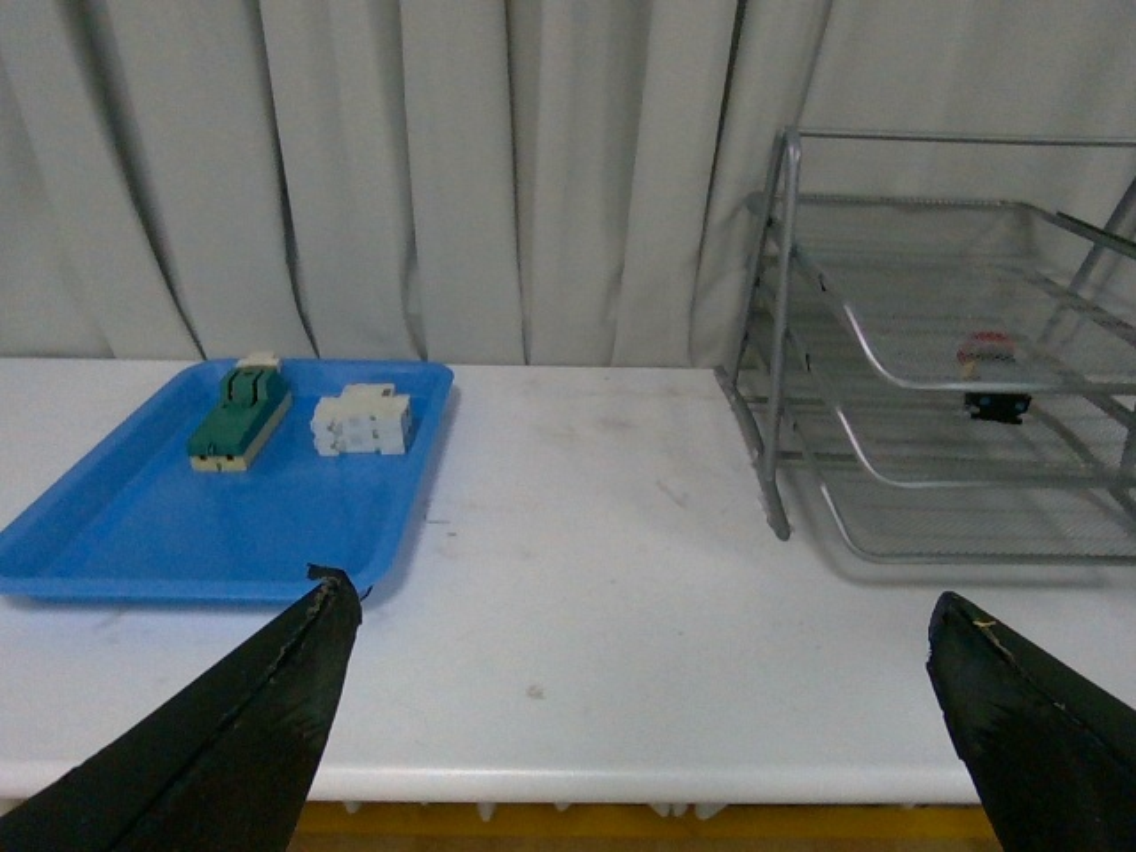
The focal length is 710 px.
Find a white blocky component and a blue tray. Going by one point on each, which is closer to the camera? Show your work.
White blocky component: at (364, 418), depth: about 60.3 cm
Blue tray: at (132, 528), depth: about 52.7 cm
Comparison: 52.7 < 60.3
Closer to the camera: blue tray
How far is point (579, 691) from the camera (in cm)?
40.6
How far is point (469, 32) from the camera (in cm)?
57.9
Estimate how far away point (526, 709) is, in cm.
39.5
